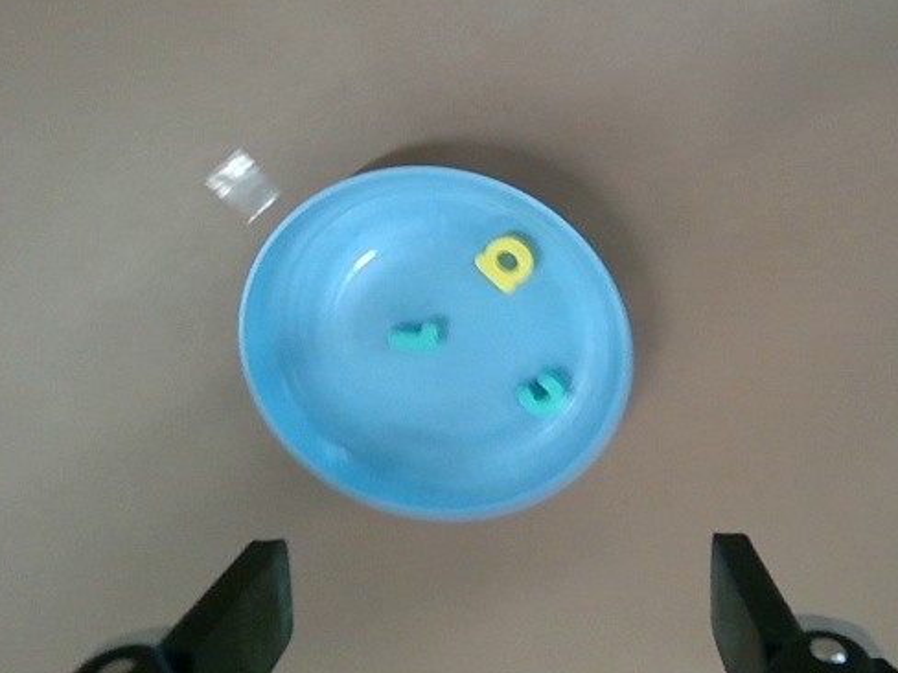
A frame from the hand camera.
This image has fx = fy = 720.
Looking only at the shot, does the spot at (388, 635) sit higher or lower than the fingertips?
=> lower
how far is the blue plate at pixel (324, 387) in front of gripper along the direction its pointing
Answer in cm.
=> 21.8
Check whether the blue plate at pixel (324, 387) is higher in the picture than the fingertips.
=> yes
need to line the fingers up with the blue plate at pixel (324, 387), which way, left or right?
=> left
